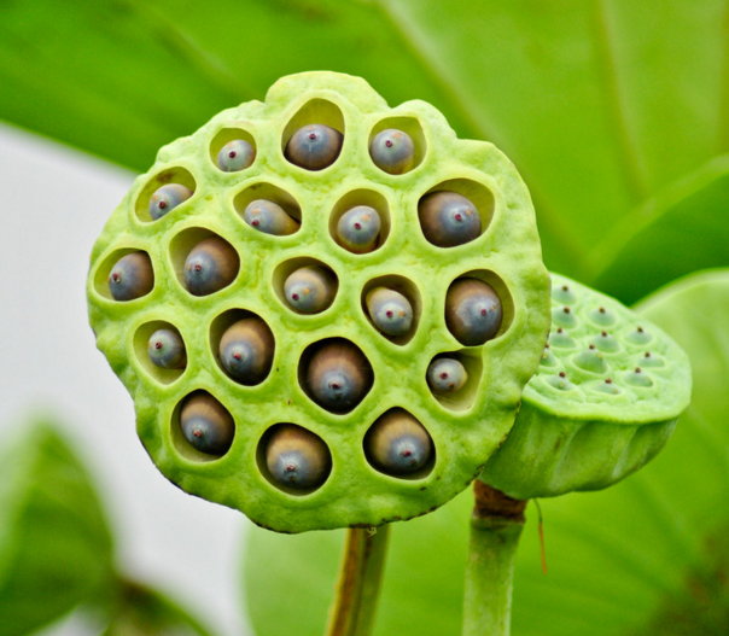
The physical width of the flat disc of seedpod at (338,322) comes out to 9.9 cm.
